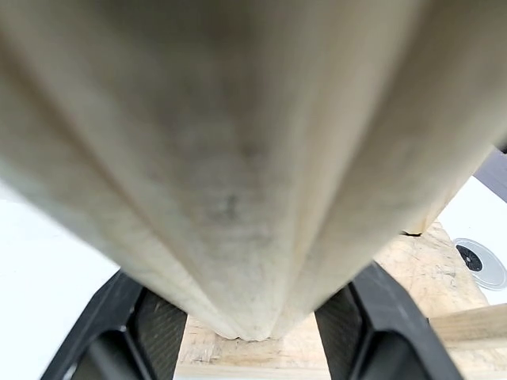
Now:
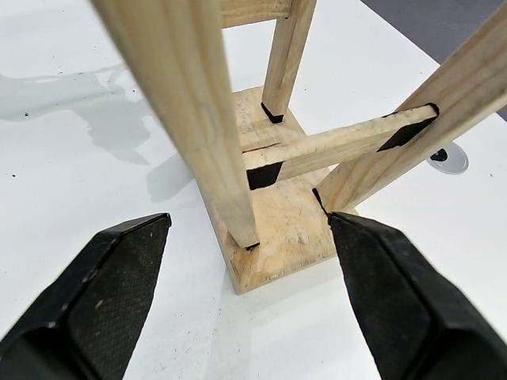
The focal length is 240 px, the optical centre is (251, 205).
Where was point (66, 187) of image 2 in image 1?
out of view
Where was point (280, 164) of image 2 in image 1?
moved
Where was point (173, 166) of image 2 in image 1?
hidden
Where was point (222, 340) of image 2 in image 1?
out of view
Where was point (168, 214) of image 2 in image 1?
on the gripper
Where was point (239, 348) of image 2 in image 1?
out of view
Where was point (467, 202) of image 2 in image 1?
out of view
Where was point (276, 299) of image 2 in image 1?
out of view
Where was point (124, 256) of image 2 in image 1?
on the gripper
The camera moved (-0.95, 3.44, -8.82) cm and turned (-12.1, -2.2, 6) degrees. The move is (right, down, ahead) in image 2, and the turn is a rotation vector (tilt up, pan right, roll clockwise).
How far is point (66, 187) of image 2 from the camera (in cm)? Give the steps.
In image 1: out of view, so can't triangulate
Estimated depth ≈ 25.2 cm
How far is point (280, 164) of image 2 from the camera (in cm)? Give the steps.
In image 1: it moved, so can't triangulate
Estimated depth ≈ 9.8 cm
